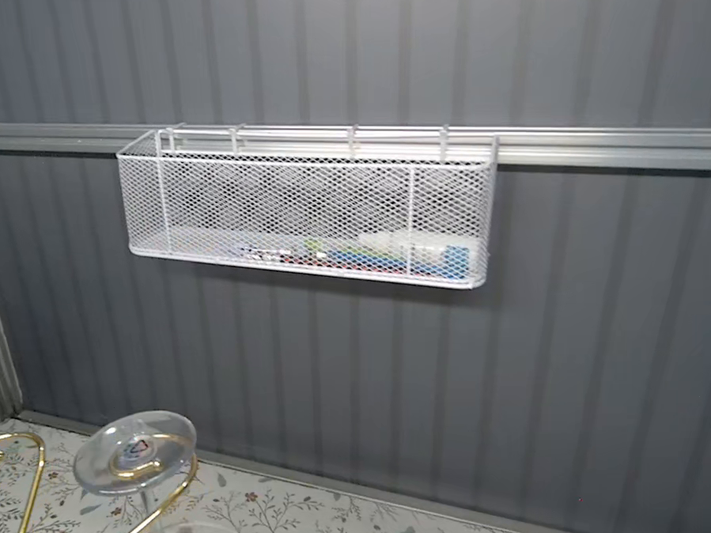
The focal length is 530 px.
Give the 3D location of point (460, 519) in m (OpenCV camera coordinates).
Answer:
(0.133, 0.311, 0.703)

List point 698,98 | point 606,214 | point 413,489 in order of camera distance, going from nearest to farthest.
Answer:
point 698,98 → point 606,214 → point 413,489

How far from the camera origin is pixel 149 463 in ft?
0.949

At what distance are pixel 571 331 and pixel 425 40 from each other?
33.8cm

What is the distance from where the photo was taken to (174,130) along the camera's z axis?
63.7 centimetres

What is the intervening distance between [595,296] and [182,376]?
0.581 meters

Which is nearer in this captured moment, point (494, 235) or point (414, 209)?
point (414, 209)

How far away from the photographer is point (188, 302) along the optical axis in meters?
0.754

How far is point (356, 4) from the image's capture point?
0.563m

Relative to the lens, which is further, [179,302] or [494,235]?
[179,302]

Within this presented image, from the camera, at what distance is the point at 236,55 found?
0.612 metres

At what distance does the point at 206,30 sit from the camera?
0.611m

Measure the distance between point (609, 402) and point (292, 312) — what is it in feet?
1.294

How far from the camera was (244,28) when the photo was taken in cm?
59.9

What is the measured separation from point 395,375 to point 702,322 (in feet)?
1.099

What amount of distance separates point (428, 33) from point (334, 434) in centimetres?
50.6

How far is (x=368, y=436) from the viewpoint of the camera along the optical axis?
752 mm

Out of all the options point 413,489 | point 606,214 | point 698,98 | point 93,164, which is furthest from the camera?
point 413,489

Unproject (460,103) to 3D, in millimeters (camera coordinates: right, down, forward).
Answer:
(105, -157, 574)

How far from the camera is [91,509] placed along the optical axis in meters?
0.700

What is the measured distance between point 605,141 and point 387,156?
0.206 meters

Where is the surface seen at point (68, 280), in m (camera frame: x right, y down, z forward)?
(-0.459, 0.021, 0.800)

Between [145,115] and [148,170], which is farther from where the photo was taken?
[145,115]
